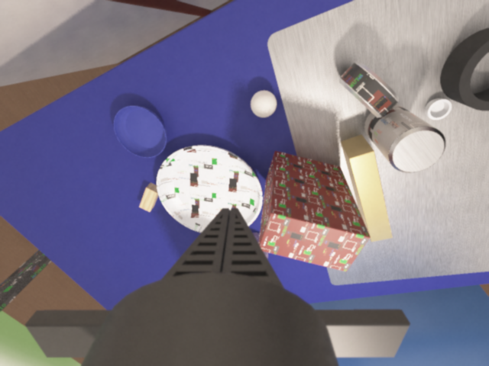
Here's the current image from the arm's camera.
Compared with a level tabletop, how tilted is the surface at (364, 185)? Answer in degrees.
0 deg.
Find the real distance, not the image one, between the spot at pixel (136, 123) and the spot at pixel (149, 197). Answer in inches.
6.7 inches.
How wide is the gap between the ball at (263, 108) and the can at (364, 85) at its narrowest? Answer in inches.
3.8 inches.
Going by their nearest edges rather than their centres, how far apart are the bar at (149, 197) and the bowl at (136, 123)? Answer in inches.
3.1 inches.
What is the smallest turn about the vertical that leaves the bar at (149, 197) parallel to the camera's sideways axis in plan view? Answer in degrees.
62 deg.
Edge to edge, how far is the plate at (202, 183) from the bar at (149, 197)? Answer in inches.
0.3 inches.
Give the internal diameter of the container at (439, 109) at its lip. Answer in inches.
1.0 inches.
